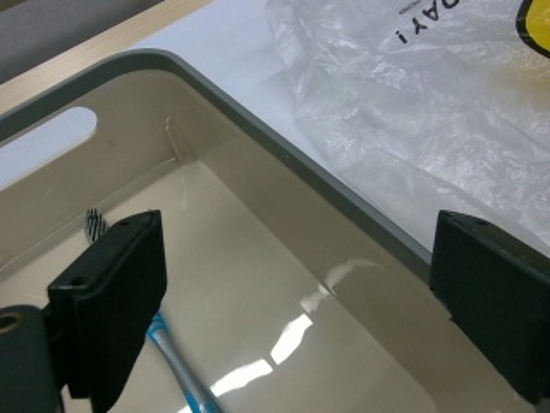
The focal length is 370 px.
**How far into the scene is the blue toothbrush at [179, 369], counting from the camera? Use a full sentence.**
Relative to the camera, the blue toothbrush at [179, 369] sits at a depth of 19.2 cm.

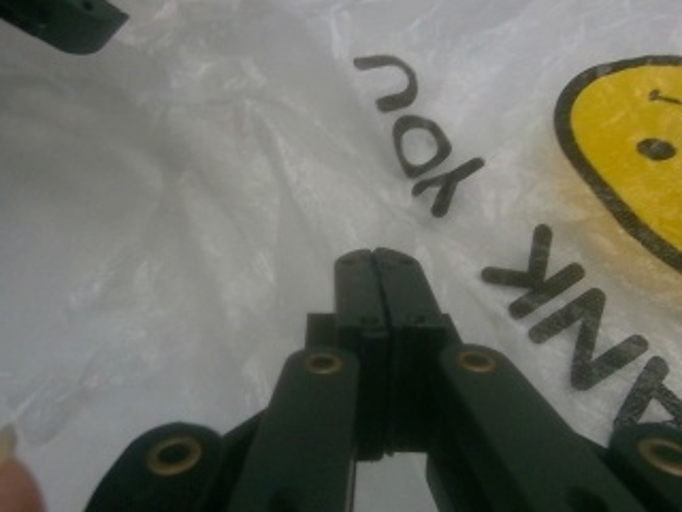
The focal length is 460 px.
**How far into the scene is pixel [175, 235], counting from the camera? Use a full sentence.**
Relative to the camera, pixel [175, 235] sits at a depth of 17.1 cm.

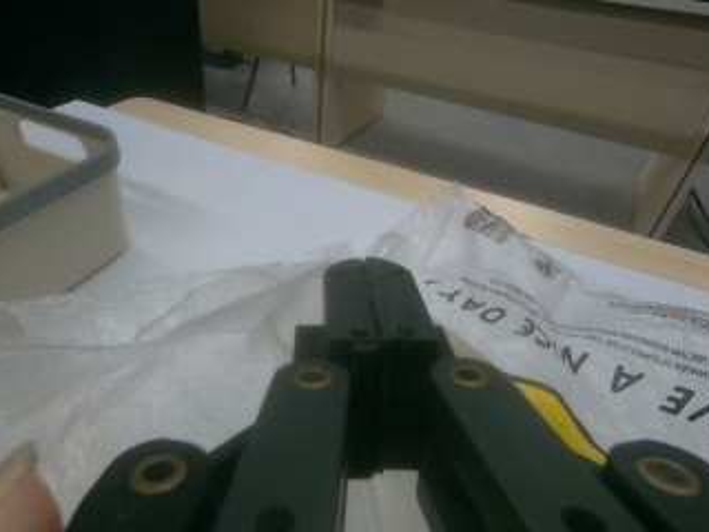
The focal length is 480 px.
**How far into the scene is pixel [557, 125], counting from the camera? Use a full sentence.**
Relative to the camera, pixel [557, 125] sits at a depth of 158.0 cm.

